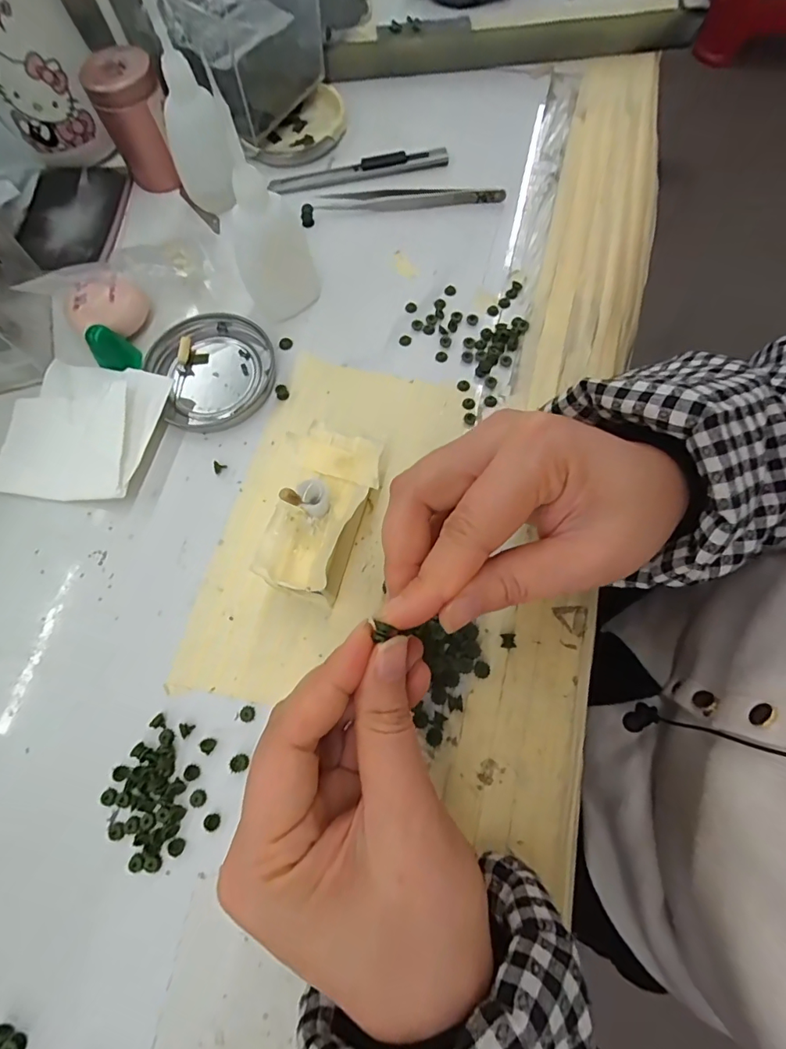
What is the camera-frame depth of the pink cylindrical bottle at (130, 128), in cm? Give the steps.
Edges: (105, 48), (167, 192)
Actual span parallel to the image plane ~ 10.6 cm
Apparent span = sqrt((167 - 105)**2 + (192 - 48)**2) = 157 px
Focal length ~ 480 px
Distance from the camera = focal length * actual span / apparent span = 480 * 10.6 / 157 = 32.4 cm
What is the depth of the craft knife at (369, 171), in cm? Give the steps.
Edges: (269, 186), (447, 153)
Actual span parallel to the image plane ~ 12.8 cm
Apparent span = sqrt((447 - 269)**2 + (186 - 153)**2) = 181 px
Distance from the camera = focal length * actual span / apparent span = 480 * 12.8 / 181 = 33.9 cm
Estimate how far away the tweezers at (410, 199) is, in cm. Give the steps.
Edges: (314, 198), (505, 198)
Actual span parallel to the image plane ~ 13.1 cm
Apparent span = 505 - 314 = 191 px
Distance from the camera = focal length * actual span / apparent span = 480 * 13.1 / 191 = 32.9 cm
